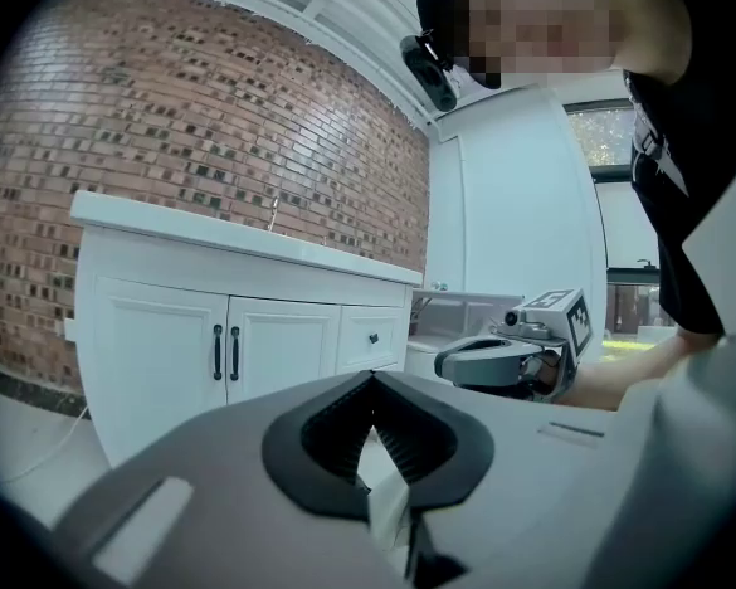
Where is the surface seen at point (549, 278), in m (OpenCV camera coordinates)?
(1.255, -0.089, 1.012)

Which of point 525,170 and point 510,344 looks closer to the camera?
point 510,344

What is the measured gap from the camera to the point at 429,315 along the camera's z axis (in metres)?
1.613

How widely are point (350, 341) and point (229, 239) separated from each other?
1.403 feet

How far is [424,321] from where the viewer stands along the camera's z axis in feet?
5.378

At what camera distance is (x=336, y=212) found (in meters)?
1.048

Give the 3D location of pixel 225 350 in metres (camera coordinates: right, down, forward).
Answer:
(-0.311, 0.127, 0.357)

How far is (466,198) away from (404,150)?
0.715 metres

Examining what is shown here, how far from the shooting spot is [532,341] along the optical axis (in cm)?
16.0

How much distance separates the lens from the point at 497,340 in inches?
7.46

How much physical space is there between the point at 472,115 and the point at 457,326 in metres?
2.141

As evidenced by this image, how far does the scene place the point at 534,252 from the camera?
108.4 centimetres

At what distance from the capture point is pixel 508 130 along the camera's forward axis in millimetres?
1103

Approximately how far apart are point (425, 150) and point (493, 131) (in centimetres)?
73.2

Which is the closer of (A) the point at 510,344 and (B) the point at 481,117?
(A) the point at 510,344

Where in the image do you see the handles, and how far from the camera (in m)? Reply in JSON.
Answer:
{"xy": [235, 353], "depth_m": 0.356}

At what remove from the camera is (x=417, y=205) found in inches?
63.03

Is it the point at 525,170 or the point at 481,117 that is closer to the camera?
the point at 525,170
